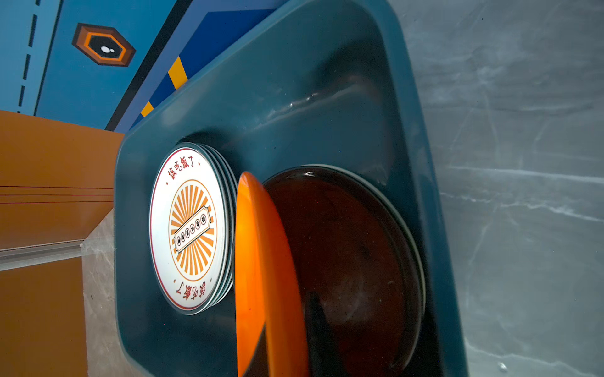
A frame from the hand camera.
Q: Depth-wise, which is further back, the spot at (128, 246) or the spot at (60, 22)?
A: spot at (128, 246)
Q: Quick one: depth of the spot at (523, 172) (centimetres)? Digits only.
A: 11.8
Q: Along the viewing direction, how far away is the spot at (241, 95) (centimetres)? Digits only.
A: 19.4
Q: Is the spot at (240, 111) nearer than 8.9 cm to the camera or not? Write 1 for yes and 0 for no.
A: 0
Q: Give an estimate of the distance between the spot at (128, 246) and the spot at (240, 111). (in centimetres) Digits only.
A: 23.0
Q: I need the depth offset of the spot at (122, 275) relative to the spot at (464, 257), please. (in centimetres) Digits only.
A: 13.8
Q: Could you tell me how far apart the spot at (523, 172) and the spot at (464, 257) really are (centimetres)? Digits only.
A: 5.6
